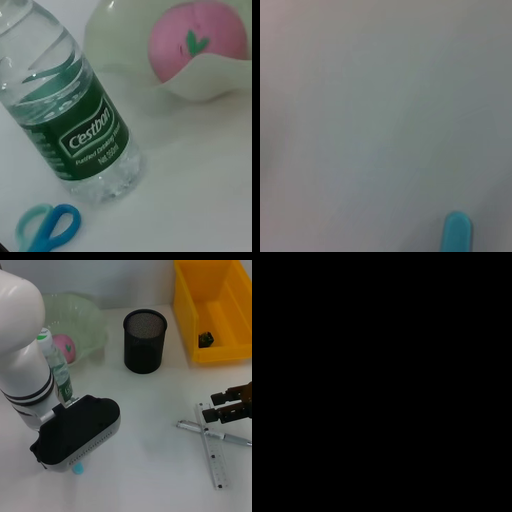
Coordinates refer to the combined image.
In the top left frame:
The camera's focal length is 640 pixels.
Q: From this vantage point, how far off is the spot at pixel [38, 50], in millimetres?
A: 356
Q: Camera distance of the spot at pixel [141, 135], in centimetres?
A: 47.2
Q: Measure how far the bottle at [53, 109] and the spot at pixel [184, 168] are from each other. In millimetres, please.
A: 106
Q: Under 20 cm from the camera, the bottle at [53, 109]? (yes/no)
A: no
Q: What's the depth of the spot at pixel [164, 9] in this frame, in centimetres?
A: 55.7
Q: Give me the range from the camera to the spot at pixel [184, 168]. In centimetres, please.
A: 42.6
